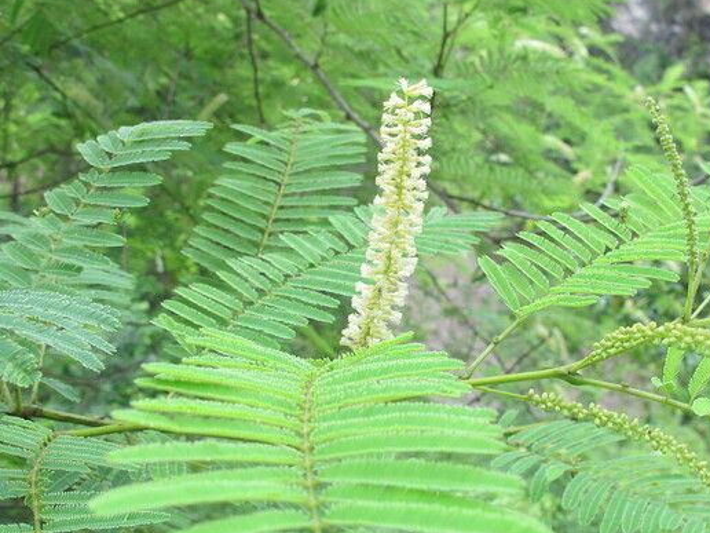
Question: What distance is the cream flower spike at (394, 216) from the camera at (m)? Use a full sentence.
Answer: From the viewpoint of this photo, the cream flower spike at (394, 216) is 0.334 m away.

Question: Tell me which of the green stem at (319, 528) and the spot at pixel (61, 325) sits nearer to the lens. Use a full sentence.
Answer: When the green stem at (319, 528) and the spot at pixel (61, 325) are compared by distance to the camera, the closer is the green stem at (319, 528).

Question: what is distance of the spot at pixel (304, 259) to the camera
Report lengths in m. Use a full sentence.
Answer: Measured from the camera, the spot at pixel (304, 259) is 0.378 m away.

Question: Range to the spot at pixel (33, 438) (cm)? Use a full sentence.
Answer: Looking through the camera, the spot at pixel (33, 438) is about 31.4 cm away.

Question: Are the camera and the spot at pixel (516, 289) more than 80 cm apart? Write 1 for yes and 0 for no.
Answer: 0

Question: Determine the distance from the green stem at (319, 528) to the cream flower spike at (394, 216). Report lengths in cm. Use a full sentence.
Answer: The distance separating the green stem at (319, 528) and the cream flower spike at (394, 216) is roughly 14.1 cm.

